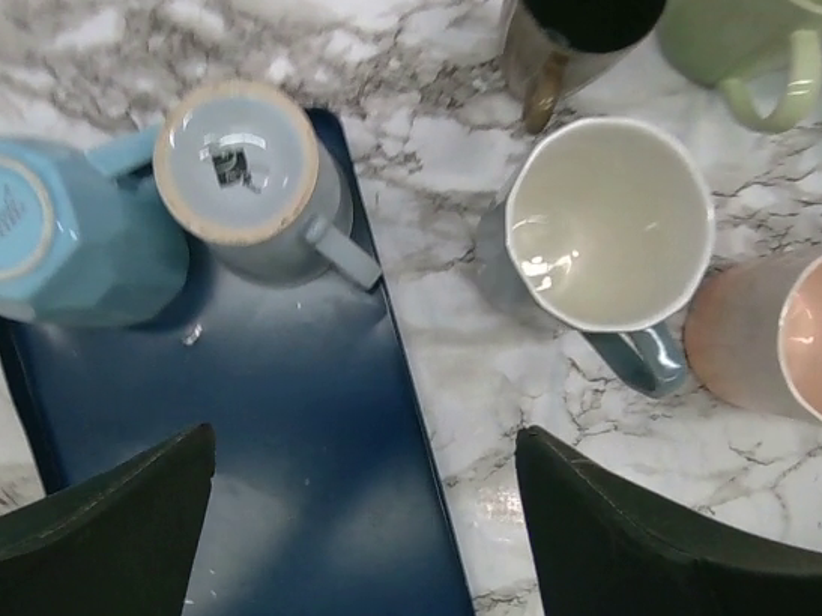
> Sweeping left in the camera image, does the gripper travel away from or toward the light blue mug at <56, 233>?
Toward
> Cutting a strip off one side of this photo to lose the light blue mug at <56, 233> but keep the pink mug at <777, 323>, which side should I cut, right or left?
Left
